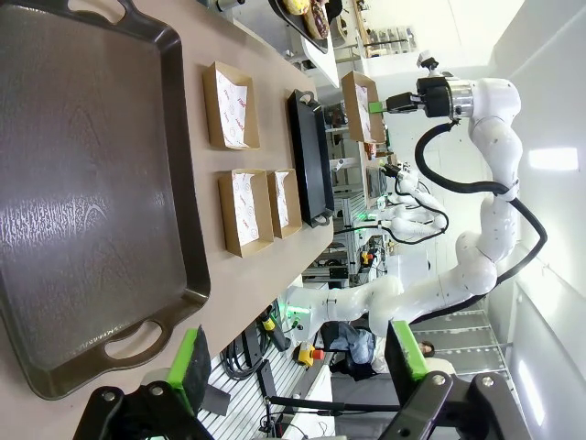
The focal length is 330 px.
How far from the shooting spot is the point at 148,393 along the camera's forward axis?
3.52 inches

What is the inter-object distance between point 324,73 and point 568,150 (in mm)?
2397

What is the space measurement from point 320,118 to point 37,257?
3.296 feet

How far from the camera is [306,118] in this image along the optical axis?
98.0 centimetres

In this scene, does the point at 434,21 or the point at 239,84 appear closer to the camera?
the point at 239,84

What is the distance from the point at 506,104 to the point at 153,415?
77.7cm

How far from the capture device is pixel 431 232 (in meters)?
2.550

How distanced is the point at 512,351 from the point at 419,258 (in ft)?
7.766

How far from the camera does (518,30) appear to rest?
2.528m

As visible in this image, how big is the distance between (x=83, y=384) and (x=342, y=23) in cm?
435.3

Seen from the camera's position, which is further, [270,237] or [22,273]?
[270,237]

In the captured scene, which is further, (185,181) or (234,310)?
(234,310)

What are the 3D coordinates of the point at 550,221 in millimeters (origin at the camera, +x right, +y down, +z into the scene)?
(2552, -32, 2571)

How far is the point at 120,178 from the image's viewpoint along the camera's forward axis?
0.334 metres

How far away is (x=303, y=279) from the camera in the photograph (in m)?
2.627

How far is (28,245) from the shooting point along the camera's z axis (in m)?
0.224

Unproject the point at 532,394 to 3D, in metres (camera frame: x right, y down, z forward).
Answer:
(2.660, 1.880, 2.622)

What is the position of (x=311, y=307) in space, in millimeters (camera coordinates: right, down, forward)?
(66, 278, 1089)

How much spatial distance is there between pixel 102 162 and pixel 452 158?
15.029 ft

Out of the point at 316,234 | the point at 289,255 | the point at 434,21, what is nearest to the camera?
the point at 289,255

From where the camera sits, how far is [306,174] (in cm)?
89.6

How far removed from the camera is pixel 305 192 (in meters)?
0.886

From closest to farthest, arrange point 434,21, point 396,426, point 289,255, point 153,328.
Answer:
point 396,426 < point 153,328 < point 289,255 < point 434,21
